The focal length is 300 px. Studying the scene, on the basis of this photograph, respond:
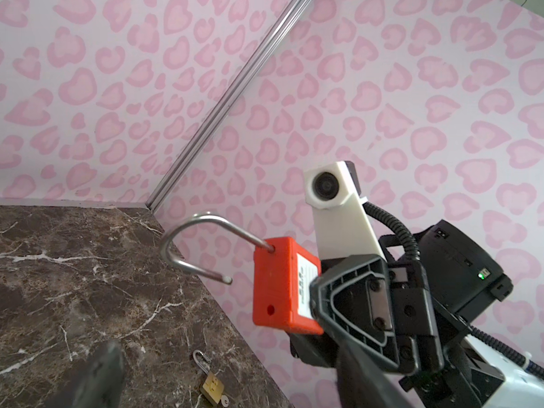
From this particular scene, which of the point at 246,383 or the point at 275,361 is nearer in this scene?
the point at 246,383

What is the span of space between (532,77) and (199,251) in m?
0.874

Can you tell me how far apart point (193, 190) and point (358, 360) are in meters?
0.882

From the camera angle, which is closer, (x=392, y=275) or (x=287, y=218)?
(x=392, y=275)

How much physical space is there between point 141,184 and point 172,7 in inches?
18.29

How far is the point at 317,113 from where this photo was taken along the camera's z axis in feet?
2.704

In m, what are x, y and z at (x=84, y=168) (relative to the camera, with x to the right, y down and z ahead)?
(-0.433, -0.077, 0.643)

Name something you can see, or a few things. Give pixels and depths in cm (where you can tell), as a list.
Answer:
- shackle (246, 232)
- small brass padlock (212, 386): 57.2 cm
- red safety padlock (277, 289): 14.7 cm

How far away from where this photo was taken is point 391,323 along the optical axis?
20.7 centimetres

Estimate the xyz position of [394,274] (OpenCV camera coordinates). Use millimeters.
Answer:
(84, 46, 235)

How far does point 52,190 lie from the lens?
61.2cm

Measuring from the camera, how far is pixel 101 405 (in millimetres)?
76

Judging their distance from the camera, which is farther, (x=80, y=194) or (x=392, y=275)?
(x=80, y=194)

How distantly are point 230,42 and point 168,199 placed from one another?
0.481m

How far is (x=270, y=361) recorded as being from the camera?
0.846 metres

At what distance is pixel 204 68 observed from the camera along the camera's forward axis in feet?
2.401

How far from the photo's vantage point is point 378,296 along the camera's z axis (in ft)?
0.700

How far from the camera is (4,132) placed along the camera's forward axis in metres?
0.453
